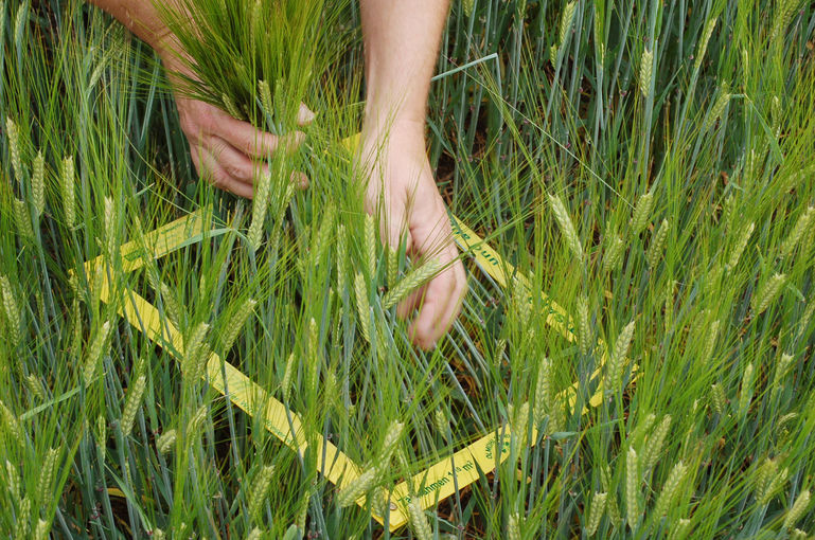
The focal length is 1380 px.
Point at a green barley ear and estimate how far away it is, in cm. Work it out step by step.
Location: (632, 488)
Edge pixels: (632, 447), (632, 529)
Apparent span = 529 - 447 = 82 px
Actual span ~ 6.3 cm
Distance = focal length * actual span / apparent span = 1380 * 6.3 / 82 = 106.0 cm
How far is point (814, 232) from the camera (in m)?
1.228
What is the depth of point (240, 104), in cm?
131.1
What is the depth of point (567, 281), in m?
1.160
